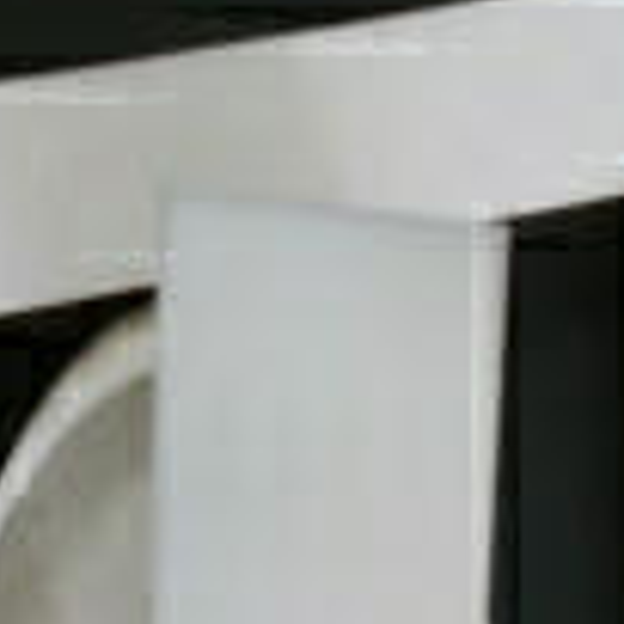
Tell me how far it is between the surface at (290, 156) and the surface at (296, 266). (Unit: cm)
6.0 cm

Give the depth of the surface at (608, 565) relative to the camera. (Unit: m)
0.199 m

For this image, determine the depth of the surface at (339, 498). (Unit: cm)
9.8 cm

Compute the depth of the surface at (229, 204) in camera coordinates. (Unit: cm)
9.5 cm

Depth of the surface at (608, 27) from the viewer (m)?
0.161 m

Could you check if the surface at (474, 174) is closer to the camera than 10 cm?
No

